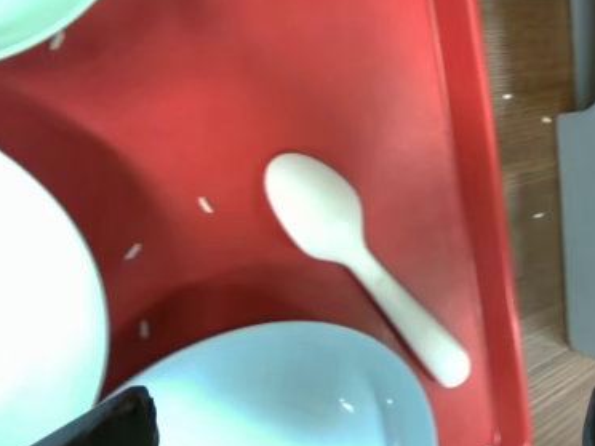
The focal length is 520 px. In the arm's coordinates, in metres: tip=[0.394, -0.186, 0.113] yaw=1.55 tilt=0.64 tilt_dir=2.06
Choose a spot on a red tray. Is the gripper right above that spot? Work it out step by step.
Red tray: at (255, 50)
Going straight down, the gripper lands at: (197, 274)
Gap right in the picture ≈ 0.024 m
Gap up in the picture ≈ 0.084 m
Picture right, in the arm's axes = (cos(yaw), sin(yaw)) = (cos(1.55), sin(1.55)) = (0.021, 1.000)
Picture up, in the arm's axes = (-sin(yaw), cos(yaw)) = (-1.000, 0.021)
Move = gap right · picture right + gap up · picture up = 0.024 · (0.021, 1.000) + 0.084 · (-1.000, 0.021) = (-0.083, 0.026) m
New position = tip + move = (0.394, -0.186) + (-0.083, 0.026) = (0.311, -0.160) m
Length of the move = √((-0.083)² + 0.026²) = 0.087 m
Lined up (within 0.02 m)? 0.087 ≥ 0.02, so no
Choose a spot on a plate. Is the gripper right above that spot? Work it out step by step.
Plate: at (298, 422)
Going straight down, the gripper lands at: (197, 274)
Gap right in the picture ≈ 0.041 m
Gap up in the picture ≈ -0.074 m
Picture right, in the arm's axes = (cos(yaw), sin(yaw)) = (cos(1.55), sin(1.55)) = (0.021, 1.000)
Picture up, in the arm's axes = (-sin(yaw), cos(yaw)) = (-1.000, 0.021)
Move = gap right · picture right + gap up · picture up = 0.041 · (0.021, 1.000) + (-0.074) · (-1.000, 0.021) = (0.075, 0.039) m
New position = tip + move = (0.394, -0.186) + (0.075, 0.039) = (0.469, -0.147) m
Length of the move = √(0.075² + 0.039²) = 0.085 m
Lined up (within 0.02 m)? 0.085 ≥ 0.02, so no
